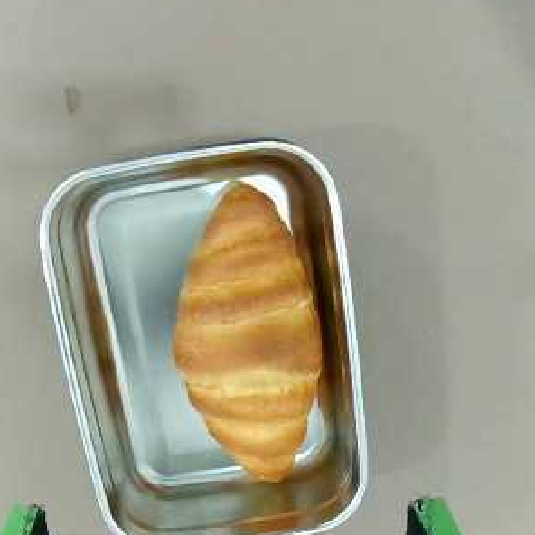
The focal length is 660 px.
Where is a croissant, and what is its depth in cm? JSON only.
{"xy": [248, 342], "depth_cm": 28.9}
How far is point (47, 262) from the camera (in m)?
0.29
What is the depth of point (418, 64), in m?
0.30
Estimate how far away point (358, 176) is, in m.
0.31
